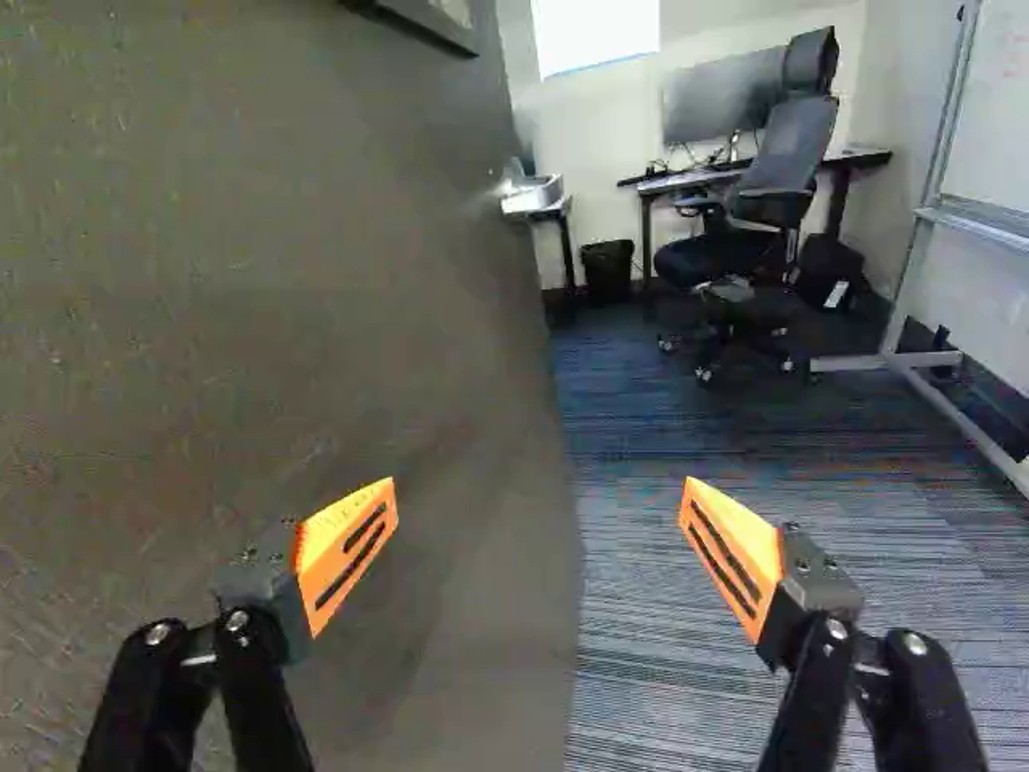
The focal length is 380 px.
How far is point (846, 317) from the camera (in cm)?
206.9
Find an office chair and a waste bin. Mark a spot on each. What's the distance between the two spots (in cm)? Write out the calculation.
Office chair: at (756, 209), depth ~ 157.5 cm
Waste bin: at (608, 274), depth ~ 271.3 cm
Gap in the image plane ~ 39.2 cm
Depth gap = 271.3 - 157.5 = 113.8 cm
Straight-line distance = sqrt(gap in the image plane**2 + depth gap**2) = sqrt(39.2**2 + 113.8**2) = 120.4 cm
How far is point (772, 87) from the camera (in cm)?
206.9
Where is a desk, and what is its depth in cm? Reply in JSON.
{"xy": [676, 180], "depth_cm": 223.8}
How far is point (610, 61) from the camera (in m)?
2.230
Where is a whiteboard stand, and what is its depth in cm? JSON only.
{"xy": [925, 362], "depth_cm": 149.9}
